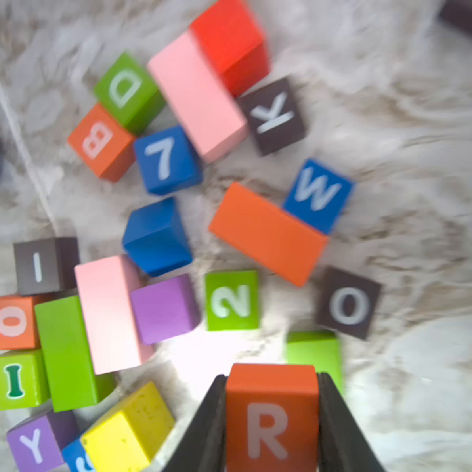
[request] Which of the yellow cube @ (123,440) or the pink block @ (203,104) would a wiper moving upward from the image's bottom border reach sooner?
A: the yellow cube B: the pink block
[reply] A
[request] If a robot asked for the item further right, in the camera's view, chose wrongly, which did it take, the pink block @ (203,104) or the yellow cube @ (123,440)?
A: the yellow cube B: the pink block
[reply] A
[request] If you subtract the horizontal image position of the pink block @ (203,104) from that of the yellow cube @ (123,440), measured from the left edge, is the result positive?
A: no B: yes
[reply] A
[request] A caption banner slides in from one edge of the photo. From which edge, bottom or top, must it come to cover the yellow cube @ (123,440) before the pink block @ (203,104)?
A: top B: bottom
[reply] B
